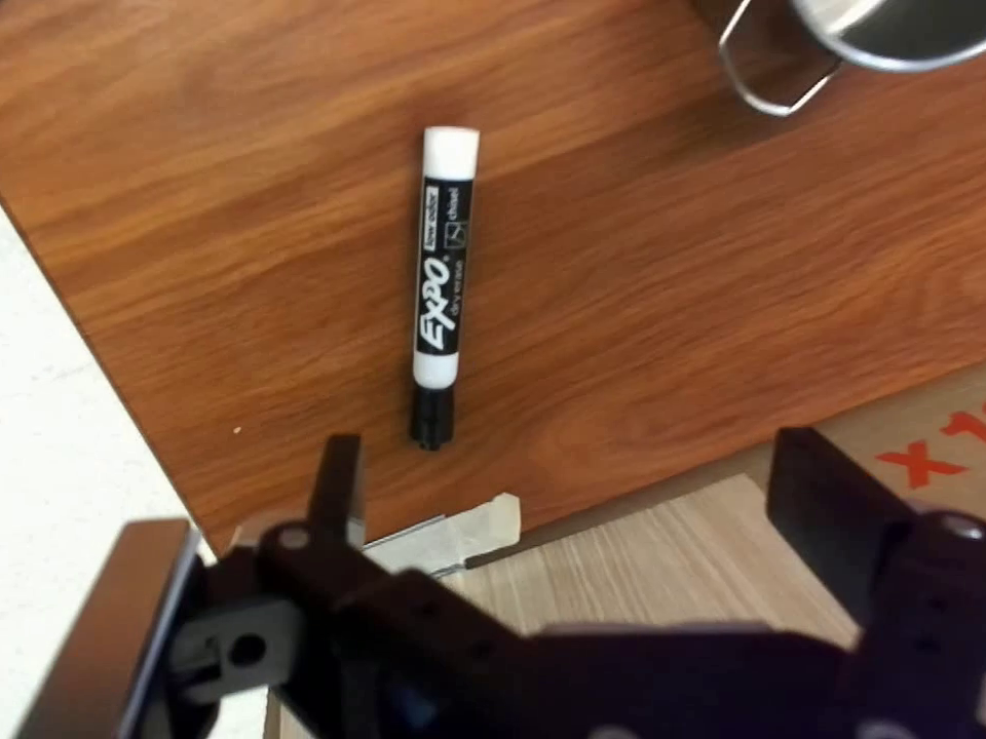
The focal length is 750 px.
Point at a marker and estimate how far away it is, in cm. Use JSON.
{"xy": [451, 145], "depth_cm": 24.7}
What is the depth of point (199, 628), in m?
0.100
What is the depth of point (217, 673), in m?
0.104
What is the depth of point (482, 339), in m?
0.288
